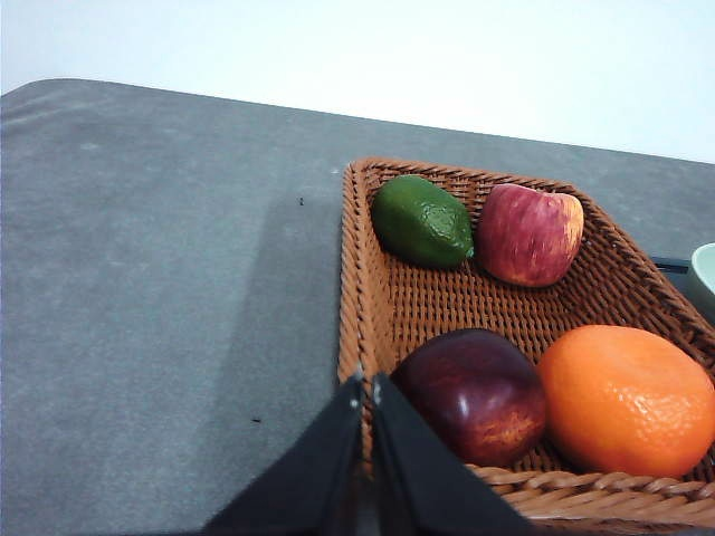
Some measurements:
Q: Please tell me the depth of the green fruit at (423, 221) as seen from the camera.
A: 13.8 in
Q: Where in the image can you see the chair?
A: not in the image
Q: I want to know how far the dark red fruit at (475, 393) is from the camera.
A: 7.9 in
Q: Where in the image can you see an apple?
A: (531, 233)
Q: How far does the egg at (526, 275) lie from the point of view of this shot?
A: no egg in view
